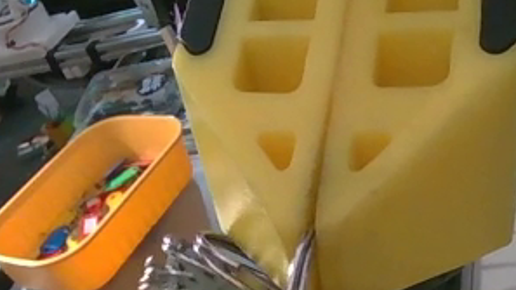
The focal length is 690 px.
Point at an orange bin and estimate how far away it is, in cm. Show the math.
Location: (51, 198)
Endpoints: (17, 282), (178, 121)
Span in pixels = √((178 - 17)² + (282 - 121)²) = 228 px
Physical span ≈ 24.7 cm
Distance = focal length × physical span / span in pixels = 690 × 24.7 / 228 = 74.8 cm
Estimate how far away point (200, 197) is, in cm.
77.5
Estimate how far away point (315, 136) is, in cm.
8.9
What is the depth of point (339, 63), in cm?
9.5
